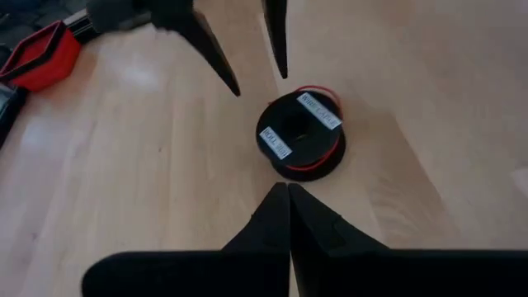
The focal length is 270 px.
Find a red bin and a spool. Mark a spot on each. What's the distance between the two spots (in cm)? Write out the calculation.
Red bin: at (41, 62), depth ≈ 44.9 cm
Spool: at (301, 141), depth ≈ 20.2 cm
Offset across the image ≈ 43.3 cm
Depth offset = 44.9 − 20.2 = 24.7 cm
Total distance = √(offset across the image² + depth offset²) = √(43.3² + 24.7²) = 49.8 cm
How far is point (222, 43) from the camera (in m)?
0.36
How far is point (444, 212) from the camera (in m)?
0.17
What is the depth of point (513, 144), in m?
0.18
